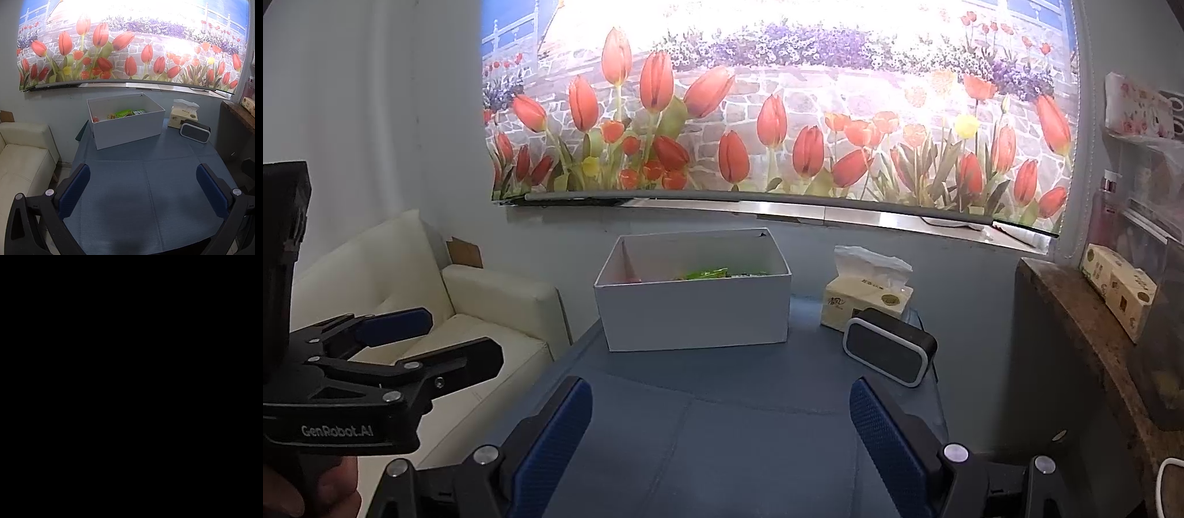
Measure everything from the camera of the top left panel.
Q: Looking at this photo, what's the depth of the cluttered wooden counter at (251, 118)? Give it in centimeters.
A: roughly 60.9 centimeters
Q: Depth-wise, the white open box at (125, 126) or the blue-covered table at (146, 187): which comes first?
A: the blue-covered table
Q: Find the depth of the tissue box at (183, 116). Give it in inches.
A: roughly 23.0 inches
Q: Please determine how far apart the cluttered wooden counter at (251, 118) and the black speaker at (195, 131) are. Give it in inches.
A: roughly 18.3 inches
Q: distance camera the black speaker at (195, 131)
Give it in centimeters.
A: roughly 54.0 centimeters
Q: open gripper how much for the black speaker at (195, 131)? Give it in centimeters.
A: roughly 8.2 centimeters
